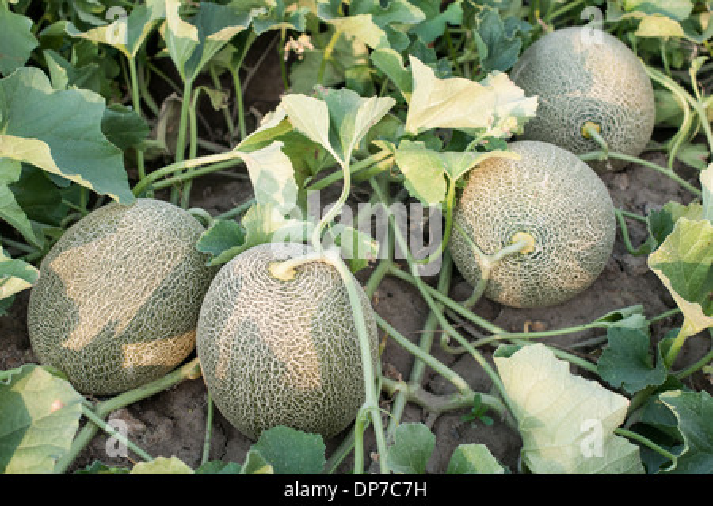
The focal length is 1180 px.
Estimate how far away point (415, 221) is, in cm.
125.5
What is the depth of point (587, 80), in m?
1.263
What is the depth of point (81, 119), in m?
1.060
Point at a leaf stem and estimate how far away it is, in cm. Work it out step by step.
Location: (125, 402)
Edges: (54, 467), (197, 359)
Span in the image = √((197 − 54)² + (467 − 359)²) = 179 px
Physical span ≈ 16.2 cm
Depth = focal length × physical span / span in the image = 1180 × 16.2 / 179 = 106.8 cm
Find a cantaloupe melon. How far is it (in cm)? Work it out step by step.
Location: (119, 295)
Edges: (67, 375), (179, 208)
Span in the image = √((179 − 67)² + (375 − 208)²) = 201 px
Physical span ≈ 17.8 cm
Depth = focal length × physical span / span in the image = 1180 × 17.8 / 201 = 104.5 cm
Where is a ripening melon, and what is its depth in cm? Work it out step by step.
Location: (282, 345)
Edges: (243, 253), (324, 437)
Span in the image = √((324 − 243)² + (437 − 253)²) = 201 px
Physical span ≈ 16.9 cm
Depth = focal length × physical span / span in the image = 1180 × 16.9 / 201 = 99.2 cm
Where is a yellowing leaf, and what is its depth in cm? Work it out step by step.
Location: (564, 416)
Edges: (498, 351), (623, 473)
Span in the image = √((623 − 498)² + (473 − 351)²) = 175 px
Physical span ≈ 14.0 cm
Depth = focal length × physical span / span in the image = 1180 × 14.0 / 175 = 94.4 cm
